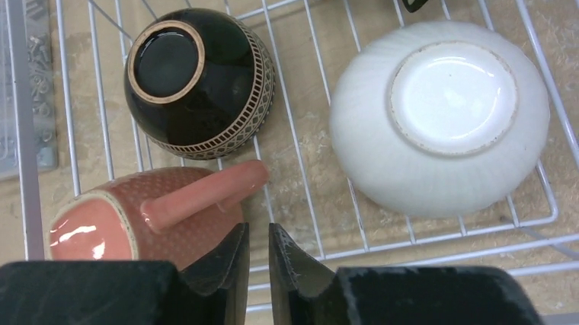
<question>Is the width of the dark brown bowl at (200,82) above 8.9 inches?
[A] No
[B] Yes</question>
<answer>[A]</answer>
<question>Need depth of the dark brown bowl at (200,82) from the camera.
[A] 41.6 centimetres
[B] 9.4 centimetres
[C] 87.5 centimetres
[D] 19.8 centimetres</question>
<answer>[D]</answer>
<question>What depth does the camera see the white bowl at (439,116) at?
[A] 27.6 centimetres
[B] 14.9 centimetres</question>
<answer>[B]</answer>
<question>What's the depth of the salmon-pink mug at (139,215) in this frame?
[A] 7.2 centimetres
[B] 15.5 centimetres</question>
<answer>[B]</answer>
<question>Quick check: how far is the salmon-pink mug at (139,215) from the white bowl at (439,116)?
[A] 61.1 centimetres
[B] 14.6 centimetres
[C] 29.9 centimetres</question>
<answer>[B]</answer>
